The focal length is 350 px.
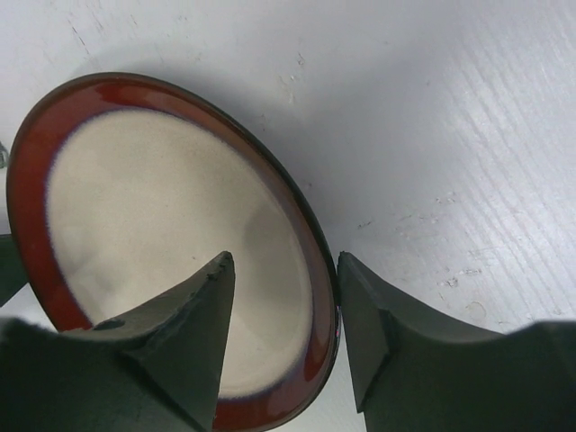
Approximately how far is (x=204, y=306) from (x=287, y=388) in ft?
0.383

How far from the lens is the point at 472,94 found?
0.422 ft

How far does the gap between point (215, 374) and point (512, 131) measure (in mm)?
135

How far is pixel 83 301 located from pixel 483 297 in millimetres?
237

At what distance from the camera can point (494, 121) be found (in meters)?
0.129

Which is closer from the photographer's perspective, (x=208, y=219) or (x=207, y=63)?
(x=207, y=63)

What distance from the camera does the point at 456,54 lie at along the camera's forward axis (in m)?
0.126

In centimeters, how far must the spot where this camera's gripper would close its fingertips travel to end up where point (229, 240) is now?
4.2

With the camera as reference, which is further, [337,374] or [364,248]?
[337,374]

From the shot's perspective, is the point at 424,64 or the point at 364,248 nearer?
the point at 424,64

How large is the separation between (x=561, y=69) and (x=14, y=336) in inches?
6.24

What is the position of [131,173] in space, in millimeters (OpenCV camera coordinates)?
(-82, -24, 181)

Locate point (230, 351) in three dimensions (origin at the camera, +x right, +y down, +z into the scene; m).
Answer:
(-0.034, 0.078, 0.204)

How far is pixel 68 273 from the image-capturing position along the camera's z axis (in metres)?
0.226

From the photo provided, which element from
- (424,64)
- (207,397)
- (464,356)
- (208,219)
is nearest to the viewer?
(464,356)

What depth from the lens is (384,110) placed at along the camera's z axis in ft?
0.460

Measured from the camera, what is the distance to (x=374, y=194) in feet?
0.502

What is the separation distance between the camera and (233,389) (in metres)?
0.211

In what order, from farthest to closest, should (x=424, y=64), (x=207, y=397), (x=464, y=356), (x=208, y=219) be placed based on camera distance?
(x=208, y=219) > (x=424, y=64) > (x=207, y=397) > (x=464, y=356)

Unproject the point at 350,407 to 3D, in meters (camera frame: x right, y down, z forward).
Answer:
(0.035, 0.107, 0.198)

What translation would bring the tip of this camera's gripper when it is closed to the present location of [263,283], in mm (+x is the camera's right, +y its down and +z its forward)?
(-12, 16, 33)

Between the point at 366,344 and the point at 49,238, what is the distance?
212mm

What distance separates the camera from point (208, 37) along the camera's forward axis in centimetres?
15.3

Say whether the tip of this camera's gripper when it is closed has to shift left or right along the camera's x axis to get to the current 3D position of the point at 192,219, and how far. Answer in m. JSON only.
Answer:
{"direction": "left", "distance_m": 0.049}

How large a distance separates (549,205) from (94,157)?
21.2 centimetres

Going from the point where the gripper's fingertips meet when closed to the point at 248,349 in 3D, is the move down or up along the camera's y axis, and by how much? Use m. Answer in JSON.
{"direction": "down", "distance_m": 0.057}

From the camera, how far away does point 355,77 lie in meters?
0.139
